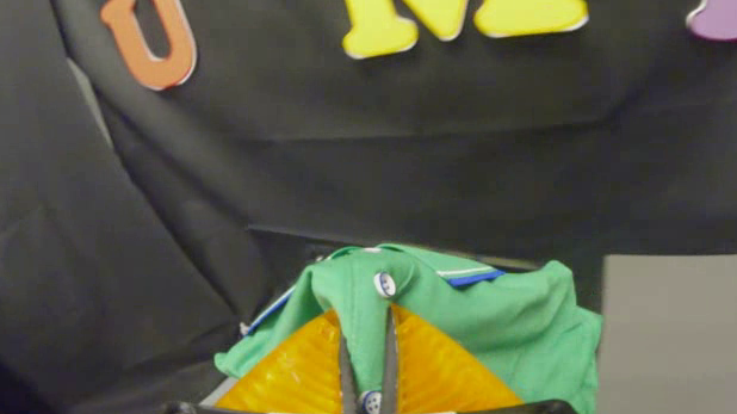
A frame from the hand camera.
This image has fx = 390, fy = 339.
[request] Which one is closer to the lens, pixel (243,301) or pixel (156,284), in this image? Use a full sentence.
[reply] When pixel (243,301) and pixel (156,284) are compared by distance to the camera, the closer is pixel (156,284).
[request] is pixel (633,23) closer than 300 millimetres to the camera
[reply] No.
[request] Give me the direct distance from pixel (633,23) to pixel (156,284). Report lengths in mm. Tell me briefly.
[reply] Going straight from pixel (633,23) to pixel (156,284) covers 1377 millimetres.
